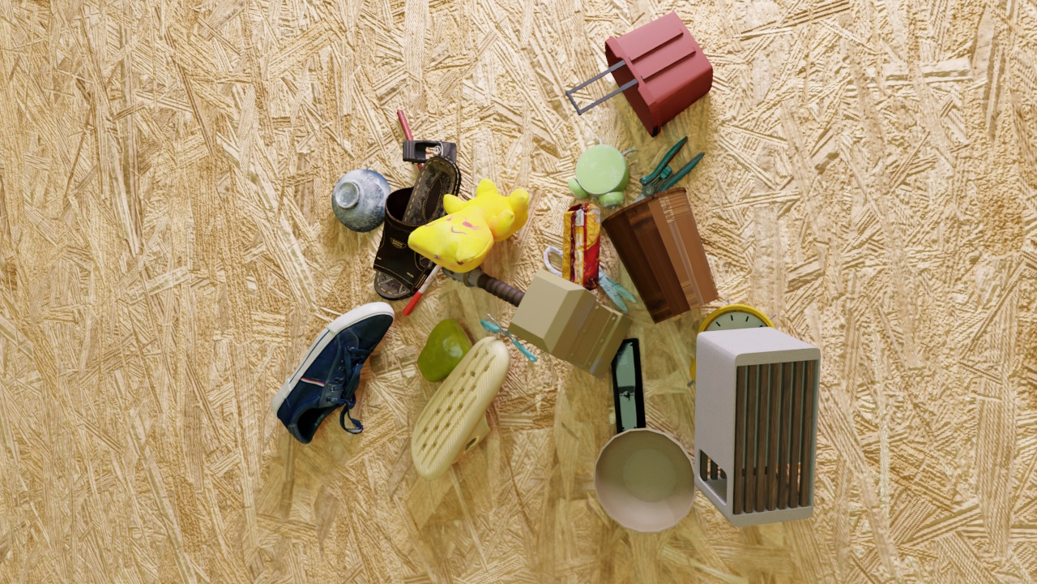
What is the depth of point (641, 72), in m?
1.057
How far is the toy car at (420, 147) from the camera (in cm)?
126.7
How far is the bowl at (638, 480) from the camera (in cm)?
110.6
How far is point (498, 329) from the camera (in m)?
1.172
